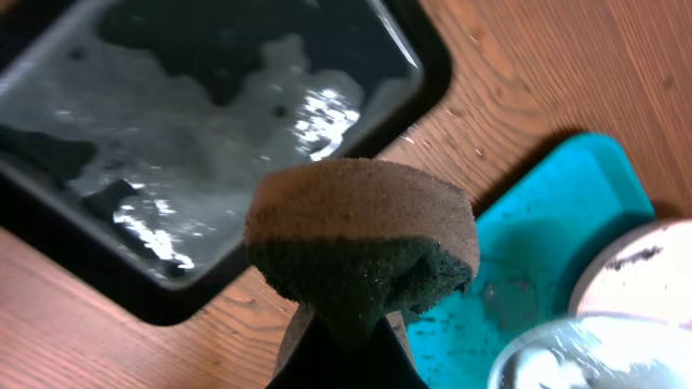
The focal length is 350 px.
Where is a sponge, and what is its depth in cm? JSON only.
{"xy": [361, 239], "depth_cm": 7.5}
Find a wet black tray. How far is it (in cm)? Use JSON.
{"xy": [174, 96], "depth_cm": 22.7}
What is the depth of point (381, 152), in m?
0.260
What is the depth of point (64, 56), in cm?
20.7
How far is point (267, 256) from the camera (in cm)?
7.8
